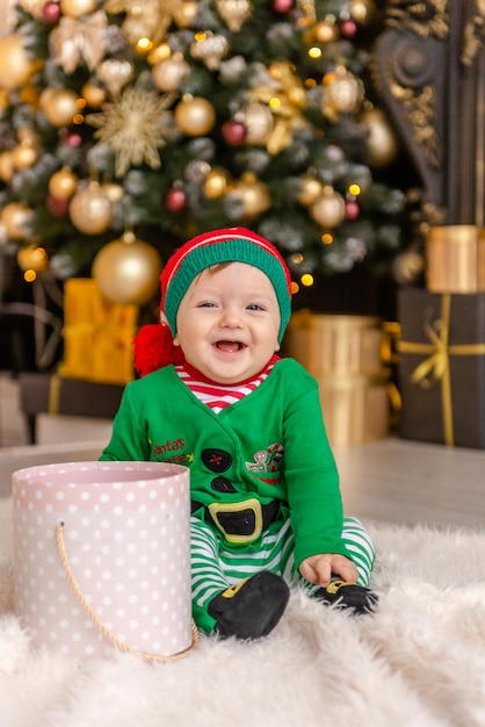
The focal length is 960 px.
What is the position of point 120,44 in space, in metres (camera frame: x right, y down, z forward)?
(-0.35, -0.91, 2.73)

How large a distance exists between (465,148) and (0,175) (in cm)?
151

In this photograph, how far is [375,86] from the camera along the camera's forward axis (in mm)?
2791

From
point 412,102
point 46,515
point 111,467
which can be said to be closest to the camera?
point 46,515

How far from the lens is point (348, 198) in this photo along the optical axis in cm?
274

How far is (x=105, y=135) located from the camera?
2752 millimetres

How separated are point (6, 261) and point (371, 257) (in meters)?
1.97

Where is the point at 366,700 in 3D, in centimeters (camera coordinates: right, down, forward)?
(10, 28, 81)

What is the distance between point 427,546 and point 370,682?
1.97 feet

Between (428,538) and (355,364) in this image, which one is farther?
(355,364)

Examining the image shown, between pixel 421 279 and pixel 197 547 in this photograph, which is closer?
pixel 197 547

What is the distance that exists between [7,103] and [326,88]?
1.15 meters

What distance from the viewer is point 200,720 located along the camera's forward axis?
81 cm

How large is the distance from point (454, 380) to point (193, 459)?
5.56ft

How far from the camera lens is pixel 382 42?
8.87ft

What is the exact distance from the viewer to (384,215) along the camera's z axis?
9.48ft

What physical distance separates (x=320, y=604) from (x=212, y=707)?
0.23 m

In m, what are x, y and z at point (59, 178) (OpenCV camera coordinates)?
(-0.54, -0.54, 2.81)

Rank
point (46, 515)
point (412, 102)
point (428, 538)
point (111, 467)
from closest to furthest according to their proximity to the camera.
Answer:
1. point (46, 515)
2. point (111, 467)
3. point (428, 538)
4. point (412, 102)

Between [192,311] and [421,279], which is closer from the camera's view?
[192,311]

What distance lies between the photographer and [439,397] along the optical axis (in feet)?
9.09

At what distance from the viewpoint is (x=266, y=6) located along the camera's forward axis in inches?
108

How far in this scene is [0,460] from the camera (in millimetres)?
2451
